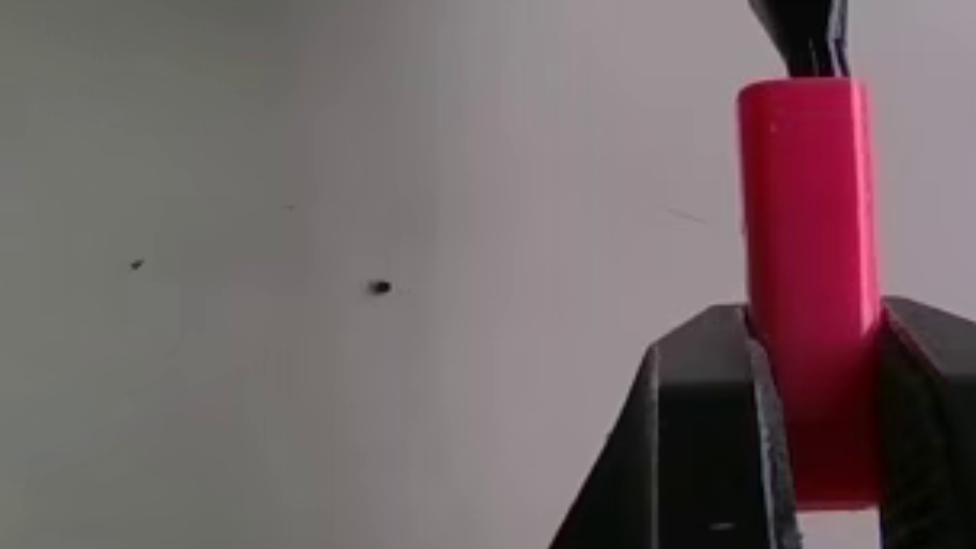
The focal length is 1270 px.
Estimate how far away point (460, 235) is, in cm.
15.0
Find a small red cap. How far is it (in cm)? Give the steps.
Position in the image: (804, 252)
Edge pixels: (802, 77), (825, 507)
Apparent size = sqrt((825 - 802)^2 + (507 - 77)^2) = 431 px
Real size: about 3.3 cm
Depth = focal length * real size / apparent size = 1270 * 3.3 / 431 = 9.7 cm
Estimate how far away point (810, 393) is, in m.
0.093
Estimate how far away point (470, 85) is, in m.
0.158
